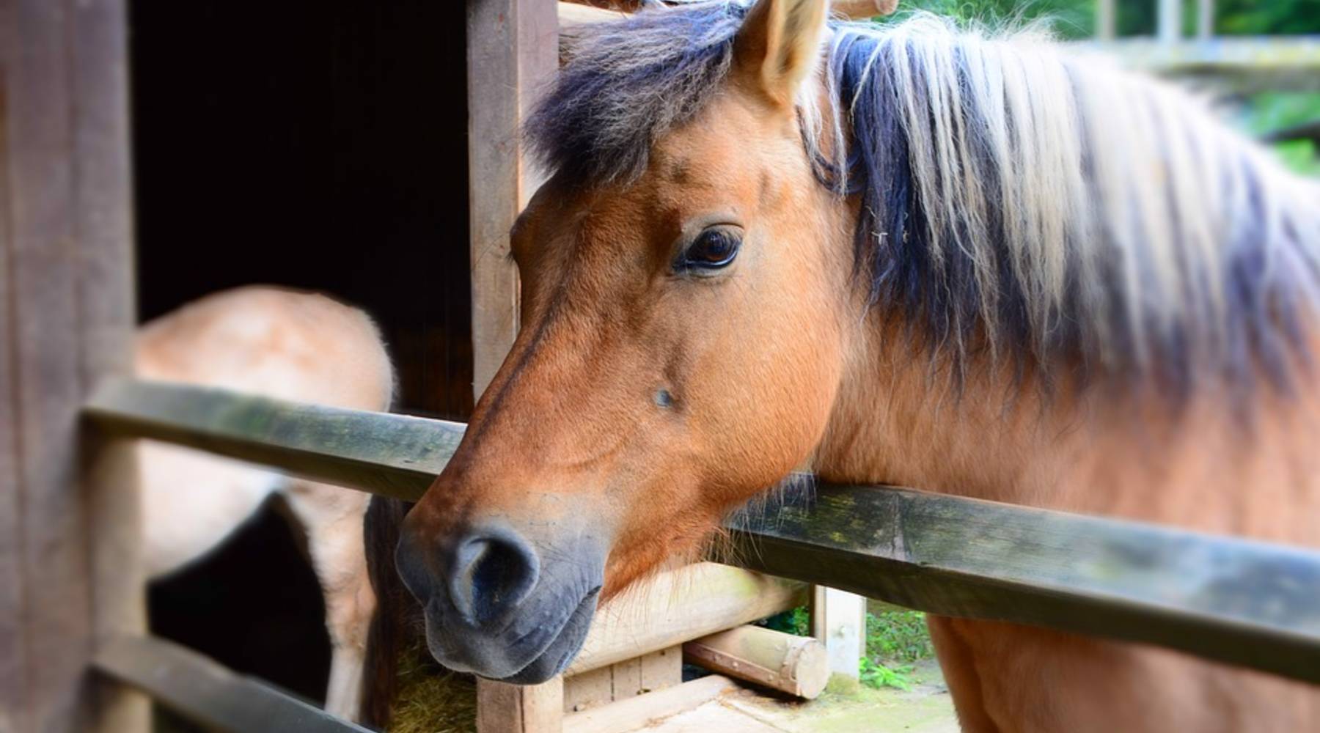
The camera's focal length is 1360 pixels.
What is the distance between the camera and the horse near (x=237, y=492)? approximately 10.7 feet
